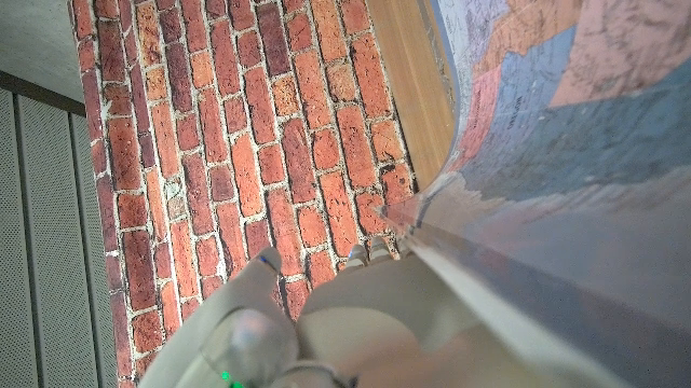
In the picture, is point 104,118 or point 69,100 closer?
point 104,118

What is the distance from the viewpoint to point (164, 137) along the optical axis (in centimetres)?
62.8

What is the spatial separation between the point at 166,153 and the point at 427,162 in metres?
0.64

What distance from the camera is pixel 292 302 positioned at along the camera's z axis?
1.771 ft

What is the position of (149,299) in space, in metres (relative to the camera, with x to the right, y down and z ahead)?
(-0.482, 0.230, 0.607)

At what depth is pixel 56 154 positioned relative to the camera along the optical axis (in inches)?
47.82

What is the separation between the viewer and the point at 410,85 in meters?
0.39

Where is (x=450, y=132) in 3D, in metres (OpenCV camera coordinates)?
(0.131, -0.074, 0.284)

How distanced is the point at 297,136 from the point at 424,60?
1.091 feet

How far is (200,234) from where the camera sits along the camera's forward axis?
1.938ft

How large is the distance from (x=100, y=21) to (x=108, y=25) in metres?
0.02

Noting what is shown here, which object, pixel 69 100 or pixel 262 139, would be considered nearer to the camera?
pixel 262 139

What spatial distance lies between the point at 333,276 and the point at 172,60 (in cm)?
66.5

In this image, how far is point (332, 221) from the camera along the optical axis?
0.54 m

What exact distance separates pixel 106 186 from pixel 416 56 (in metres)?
0.79

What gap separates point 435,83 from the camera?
0.29 metres

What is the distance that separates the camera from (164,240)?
2.031ft

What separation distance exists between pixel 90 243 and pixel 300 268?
1414 millimetres

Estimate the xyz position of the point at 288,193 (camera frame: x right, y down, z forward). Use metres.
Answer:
(-0.120, -0.014, 0.559)

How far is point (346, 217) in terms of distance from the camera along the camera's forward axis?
53.5cm
